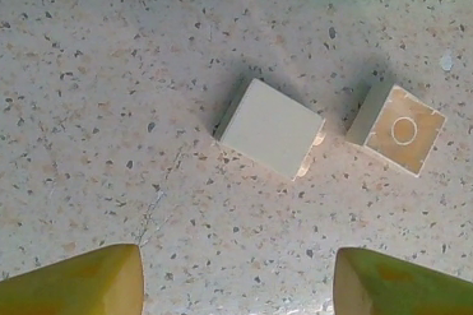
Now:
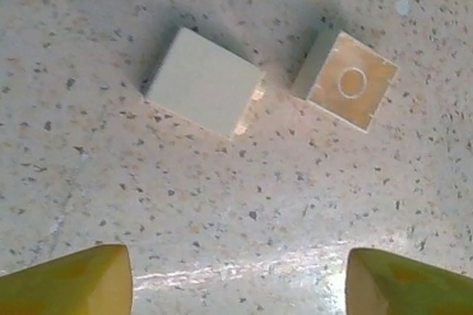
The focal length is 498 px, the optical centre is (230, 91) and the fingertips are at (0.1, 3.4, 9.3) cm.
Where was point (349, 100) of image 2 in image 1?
[401, 146]
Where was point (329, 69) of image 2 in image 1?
[383, 118]
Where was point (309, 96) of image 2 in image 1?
[365, 142]
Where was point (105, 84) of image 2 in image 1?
[181, 128]
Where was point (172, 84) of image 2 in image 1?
[242, 128]
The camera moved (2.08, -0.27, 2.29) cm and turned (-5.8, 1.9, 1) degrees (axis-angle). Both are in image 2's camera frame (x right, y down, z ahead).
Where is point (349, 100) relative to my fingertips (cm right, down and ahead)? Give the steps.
In image 1: (401, 146)
Lens distortion: small
Without the rotation = (401, 146) rotated by (5.8, -1.9, -1) degrees = (382, 92)
Shift in x = 382 - 349 = 33 px
Pixels from centre = 382 - 230 = 152 px
Depth = (focal length * move right - pixels from centre * move ahead) / shift = (498 * 2.08 - 152 * 2.29) / 33 = (1035.84 - 348.08) / 33 = 687.76 / 33 = 20.8 cm
Right of the camera = (x - centre x) * depth / focal length = (349 - 230) * 20.8 / 498 = 5.0 cm
Down from the camera = (y - centre y) * depth / focal length = (100 - 91) * 20.8 / 498 = 0.4 cm
From the fingertips = (right, down, depth) - fingertips = (5.0, 0.4, 20.8) - (0.1, 3.4, 9.3) = (4.9, -3.0, 11.5) cm
If I closed now, would that point be between the fingertips? no
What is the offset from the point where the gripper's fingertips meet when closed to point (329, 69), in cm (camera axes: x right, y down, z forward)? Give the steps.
In image 1: (383, 118)
Lens distortion: small
Without the rotation = (383, 118) rotated by (5.8, -1.9, -1) degrees = (365, 65)
Shift in x = 365 - 329 = 36 px
Pixels from centre = 365 - 230 = 135 px
Depth = (focal length * move right - pixels from centre * move ahead) / shift = (498 * 2.08 - 135 * 2.29) / 36 = (1035.84 - 309.15) / 36 = 726.69 / 36 = 20.2 cm
Right of the camera = (x - centre x) * depth / focal length = (329 - 230) * 20.2 / 498 = 4.0 cm
Down from the camera = (y - centre y) * depth / focal length = (69 - 91) * 20.2 / 498 = -0.9 cm
From the fingertips = (right, down, depth) - fingertips = (4.0, -0.9, 20.2) - (0.1, 3.4, 9.3) = (3.9, -4.3, 10.9) cm
If I closed now, would that point be between the fingertips? no
